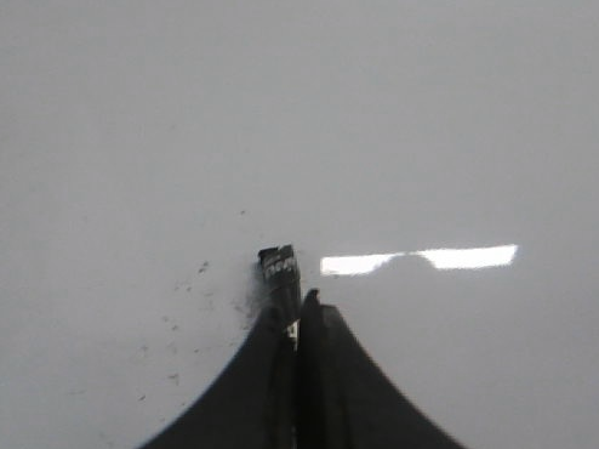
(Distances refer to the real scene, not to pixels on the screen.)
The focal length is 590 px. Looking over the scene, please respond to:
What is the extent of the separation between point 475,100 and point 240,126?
148 millimetres

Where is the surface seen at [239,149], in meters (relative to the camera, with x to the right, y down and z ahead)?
(-0.037, -0.046, 0.366)

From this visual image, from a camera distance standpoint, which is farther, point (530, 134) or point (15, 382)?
point (530, 134)

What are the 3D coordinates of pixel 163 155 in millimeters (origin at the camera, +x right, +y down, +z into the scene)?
(-84, -42, 365)

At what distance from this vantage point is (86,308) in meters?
0.354

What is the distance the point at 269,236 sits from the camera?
361 millimetres

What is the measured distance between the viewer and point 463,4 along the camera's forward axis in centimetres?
37.7

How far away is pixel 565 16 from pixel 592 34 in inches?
0.80

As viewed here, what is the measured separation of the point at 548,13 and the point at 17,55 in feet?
1.097

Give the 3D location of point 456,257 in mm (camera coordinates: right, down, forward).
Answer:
(95, 20, 362)

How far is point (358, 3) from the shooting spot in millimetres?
376

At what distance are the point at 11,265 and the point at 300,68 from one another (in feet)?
0.691

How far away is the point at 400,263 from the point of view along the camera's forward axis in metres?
0.361

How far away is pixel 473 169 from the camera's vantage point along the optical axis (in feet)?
1.208

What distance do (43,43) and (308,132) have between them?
0.174 m

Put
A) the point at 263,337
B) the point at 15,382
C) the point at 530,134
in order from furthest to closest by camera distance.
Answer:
the point at 530,134 → the point at 15,382 → the point at 263,337

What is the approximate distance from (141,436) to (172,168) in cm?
15.7

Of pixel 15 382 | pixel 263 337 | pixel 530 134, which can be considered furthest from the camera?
pixel 530 134

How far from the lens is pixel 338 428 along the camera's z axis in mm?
80

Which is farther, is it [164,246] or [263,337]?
[164,246]

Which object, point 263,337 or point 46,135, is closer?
point 263,337

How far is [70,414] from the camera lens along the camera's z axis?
1.136 feet

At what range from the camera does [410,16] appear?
0.376 m
